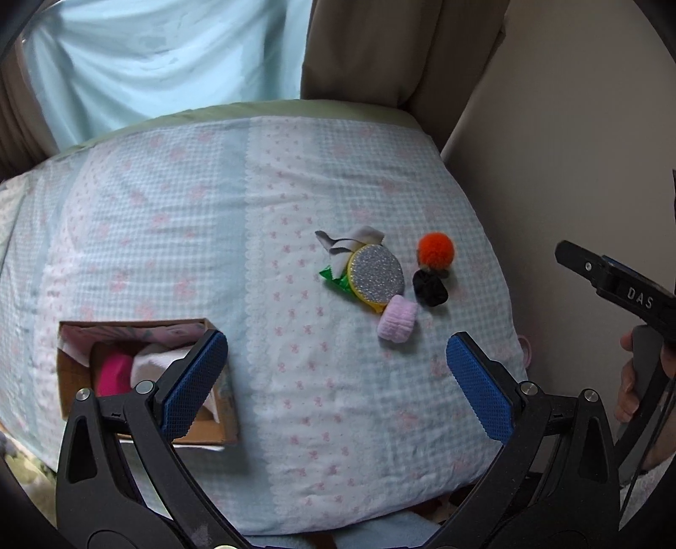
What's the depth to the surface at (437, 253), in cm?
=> about 44.0 cm
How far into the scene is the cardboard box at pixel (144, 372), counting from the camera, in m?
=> about 0.282 m
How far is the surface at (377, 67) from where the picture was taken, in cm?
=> about 60.1 cm
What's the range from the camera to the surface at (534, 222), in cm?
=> about 52.2 cm
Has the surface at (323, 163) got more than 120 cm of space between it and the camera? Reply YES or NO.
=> NO
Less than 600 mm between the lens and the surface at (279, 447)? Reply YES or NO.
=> YES
